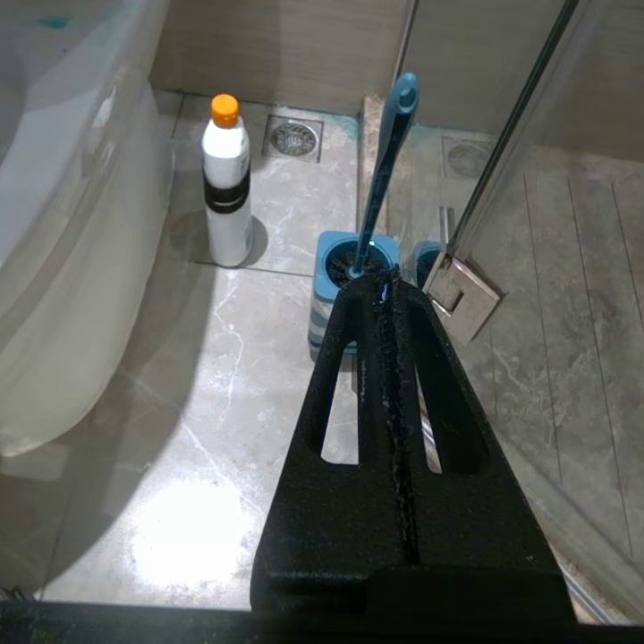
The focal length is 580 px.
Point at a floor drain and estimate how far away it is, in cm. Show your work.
Position in the image: (291, 132)
Edge pixels: (265, 135), (319, 141)
Size in the image = sqrt((319 - 265)^2 + (141 - 135)^2) = 54 px
Real size ≈ 9.6 cm
Depth = focal length * real size / size in the image = 580 * 9.6 / 54 = 103.1 cm
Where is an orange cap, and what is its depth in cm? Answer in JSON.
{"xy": [224, 105], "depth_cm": 67.1}
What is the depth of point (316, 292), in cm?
67.9
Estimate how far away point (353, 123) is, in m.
1.063
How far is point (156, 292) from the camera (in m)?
0.830
